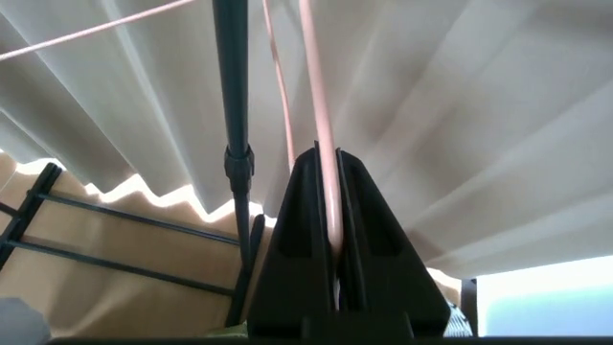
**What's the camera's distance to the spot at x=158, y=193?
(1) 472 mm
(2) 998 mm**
(2)

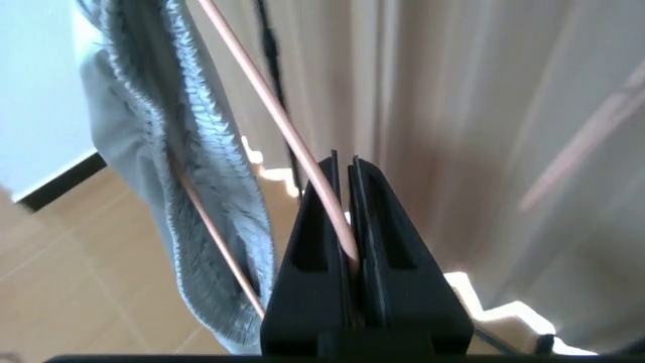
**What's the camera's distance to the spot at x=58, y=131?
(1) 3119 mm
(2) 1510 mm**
(2)

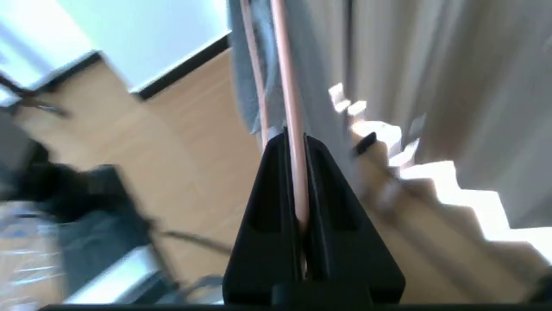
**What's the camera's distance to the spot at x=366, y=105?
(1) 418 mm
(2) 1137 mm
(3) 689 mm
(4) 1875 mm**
(2)

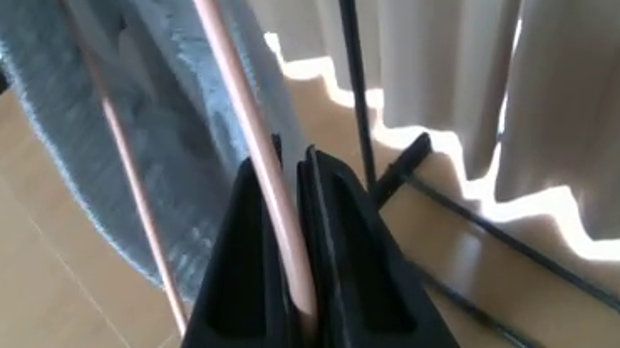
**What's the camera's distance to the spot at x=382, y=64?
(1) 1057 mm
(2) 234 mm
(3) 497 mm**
(1)

